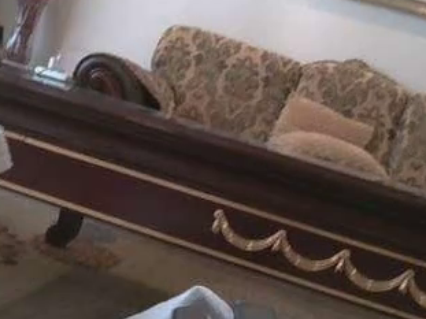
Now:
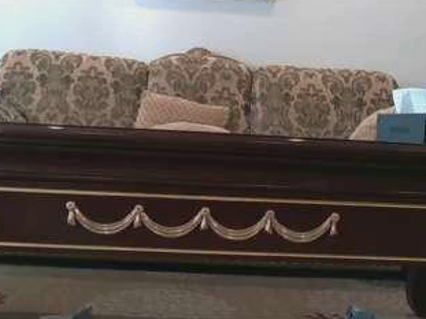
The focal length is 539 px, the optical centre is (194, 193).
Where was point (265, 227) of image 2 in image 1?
[400, 286]
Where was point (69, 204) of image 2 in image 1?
[217, 213]
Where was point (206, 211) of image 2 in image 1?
[345, 254]
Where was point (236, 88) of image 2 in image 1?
[386, 110]
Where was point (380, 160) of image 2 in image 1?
out of view
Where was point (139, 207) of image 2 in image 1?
[281, 232]
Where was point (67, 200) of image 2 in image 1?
[216, 208]
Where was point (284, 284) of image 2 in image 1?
out of view
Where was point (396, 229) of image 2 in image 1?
out of view
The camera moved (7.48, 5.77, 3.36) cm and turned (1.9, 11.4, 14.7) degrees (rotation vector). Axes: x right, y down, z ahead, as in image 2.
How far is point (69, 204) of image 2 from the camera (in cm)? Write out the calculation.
Same point in image 1: (217, 213)
Lens distortion: small
Corrected for the turn = (217, 213) rotated by (-1.9, -11.4, -14.7) degrees = (117, 238)
Shift in x = 117 - 69 = 48 px
Pixels from centre = 117 - 194 = -77 px
Depth = (focal length * move right - pixels from centre * move ahead) / shift = (539 * 7.48 - (-77) * 3.36) / 48 = (4031.72 - (-258.72)) / 48 = 4290.44 / 48 = 89.4 cm
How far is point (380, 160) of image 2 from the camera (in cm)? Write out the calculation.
Same point in image 1: out of view, so can't triangulate
Depth ≈ 87.9 cm
